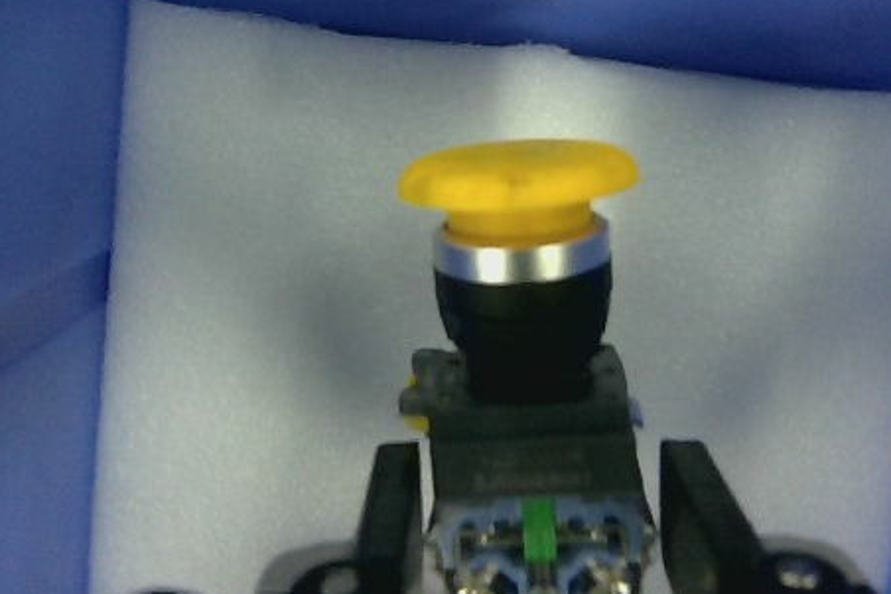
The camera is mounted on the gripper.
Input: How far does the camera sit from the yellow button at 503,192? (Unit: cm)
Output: 13.8 cm.
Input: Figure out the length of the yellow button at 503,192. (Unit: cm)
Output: 3.5 cm.
